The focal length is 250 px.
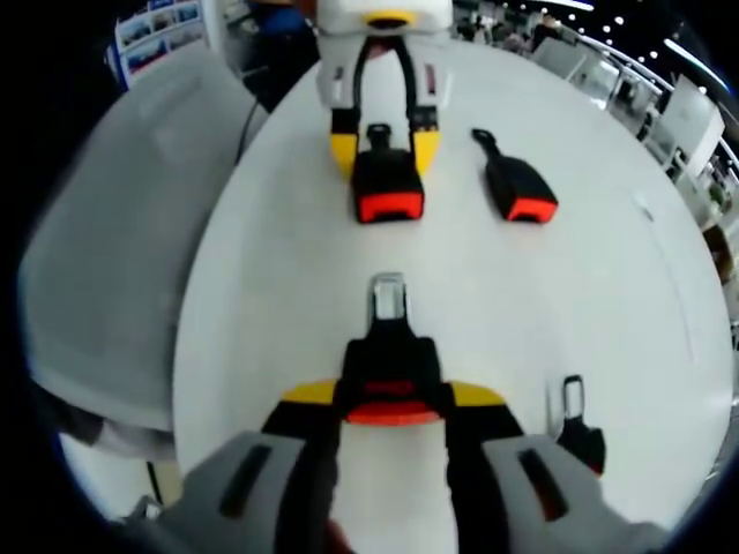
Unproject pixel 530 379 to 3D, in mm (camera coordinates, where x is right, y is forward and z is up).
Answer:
(99, 130, -66)

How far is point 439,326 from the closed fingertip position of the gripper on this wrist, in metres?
0.052

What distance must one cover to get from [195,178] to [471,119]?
0.368 meters

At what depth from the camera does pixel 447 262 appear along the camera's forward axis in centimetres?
17.0

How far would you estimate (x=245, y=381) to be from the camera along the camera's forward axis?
133 mm

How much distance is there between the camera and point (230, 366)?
0.448 feet

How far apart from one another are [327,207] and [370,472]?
0.198 metres

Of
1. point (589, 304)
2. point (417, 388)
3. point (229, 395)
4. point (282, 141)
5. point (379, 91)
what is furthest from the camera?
point (379, 91)

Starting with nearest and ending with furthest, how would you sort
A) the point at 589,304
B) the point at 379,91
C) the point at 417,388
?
the point at 417,388 < the point at 589,304 < the point at 379,91

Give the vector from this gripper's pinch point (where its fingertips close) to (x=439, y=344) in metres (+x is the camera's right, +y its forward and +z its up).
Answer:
(0.032, 0.019, 0.022)

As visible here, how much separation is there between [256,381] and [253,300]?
0.058 metres

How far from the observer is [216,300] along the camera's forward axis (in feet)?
0.520

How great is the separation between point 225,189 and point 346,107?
167 mm

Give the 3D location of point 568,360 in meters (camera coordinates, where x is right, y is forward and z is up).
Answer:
(0.138, 0.133, -0.060)

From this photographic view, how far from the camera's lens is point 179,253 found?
0.588 feet

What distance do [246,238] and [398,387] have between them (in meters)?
0.170

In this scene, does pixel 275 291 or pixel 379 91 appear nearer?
pixel 275 291

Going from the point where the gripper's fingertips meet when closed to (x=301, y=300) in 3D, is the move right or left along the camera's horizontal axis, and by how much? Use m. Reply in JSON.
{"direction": "left", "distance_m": 0.057}

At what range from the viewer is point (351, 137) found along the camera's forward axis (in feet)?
0.528

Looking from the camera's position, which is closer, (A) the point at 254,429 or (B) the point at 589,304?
(A) the point at 254,429

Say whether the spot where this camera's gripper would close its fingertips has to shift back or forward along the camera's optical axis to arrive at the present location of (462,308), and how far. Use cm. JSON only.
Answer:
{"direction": "forward", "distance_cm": 2.9}

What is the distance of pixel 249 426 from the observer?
4.68 inches

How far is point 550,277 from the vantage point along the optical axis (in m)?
0.164

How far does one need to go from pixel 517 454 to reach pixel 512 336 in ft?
0.350

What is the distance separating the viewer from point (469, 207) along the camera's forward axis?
0.196 m

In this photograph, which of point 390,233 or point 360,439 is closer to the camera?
point 360,439

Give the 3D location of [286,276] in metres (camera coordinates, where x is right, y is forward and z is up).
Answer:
(-0.068, 0.167, 0.002)
